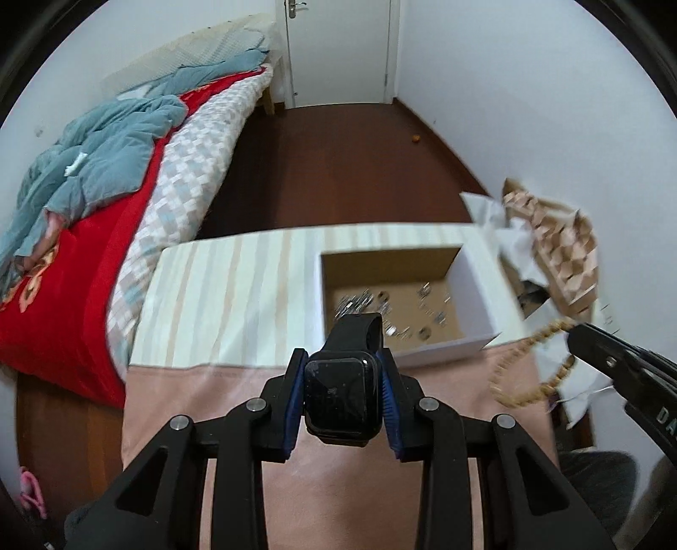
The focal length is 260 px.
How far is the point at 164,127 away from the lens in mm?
516

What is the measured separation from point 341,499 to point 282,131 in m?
1.91

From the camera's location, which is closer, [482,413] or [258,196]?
[482,413]

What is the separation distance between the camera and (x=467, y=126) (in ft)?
3.43

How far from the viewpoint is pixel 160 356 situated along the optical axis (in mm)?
280

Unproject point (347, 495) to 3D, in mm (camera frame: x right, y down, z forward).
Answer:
(7, 215, 205)

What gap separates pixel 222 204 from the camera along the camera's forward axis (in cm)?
110.6

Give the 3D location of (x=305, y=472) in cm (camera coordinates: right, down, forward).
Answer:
(-3.6, 19.3, 21.8)

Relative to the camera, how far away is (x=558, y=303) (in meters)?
0.55

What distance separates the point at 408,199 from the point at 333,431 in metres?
1.16

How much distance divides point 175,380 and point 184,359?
3.1 cm

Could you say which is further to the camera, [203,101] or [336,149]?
[336,149]

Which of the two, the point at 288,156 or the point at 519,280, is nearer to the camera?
the point at 519,280

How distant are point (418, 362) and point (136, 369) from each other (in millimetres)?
371

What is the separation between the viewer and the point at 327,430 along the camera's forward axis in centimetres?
9.7

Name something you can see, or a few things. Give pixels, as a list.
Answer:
- white door (338,47)
- bed (127,178)

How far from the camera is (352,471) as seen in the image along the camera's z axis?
22.0cm

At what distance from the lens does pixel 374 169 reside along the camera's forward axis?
4.090 ft
